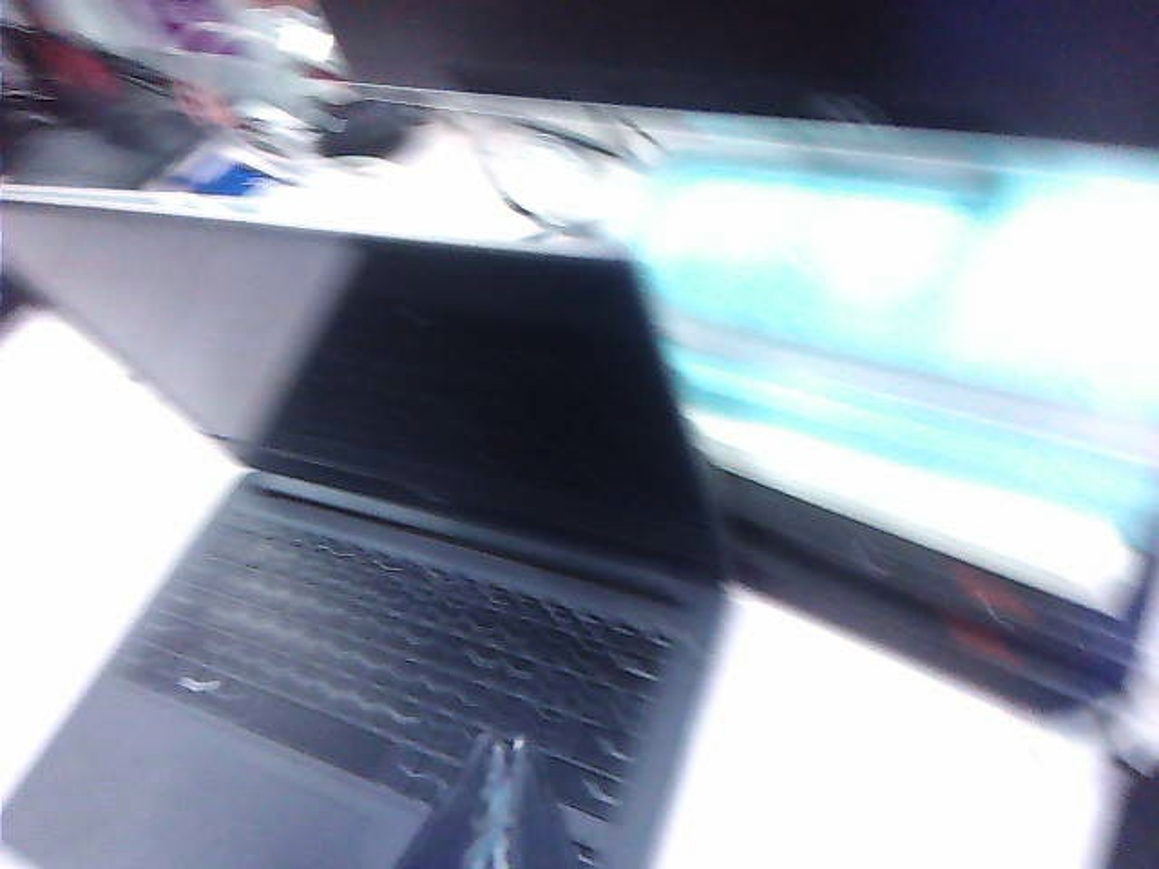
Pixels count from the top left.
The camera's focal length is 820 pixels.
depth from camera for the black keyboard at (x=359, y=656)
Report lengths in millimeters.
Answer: 415
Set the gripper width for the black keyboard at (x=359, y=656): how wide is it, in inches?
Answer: 4.2
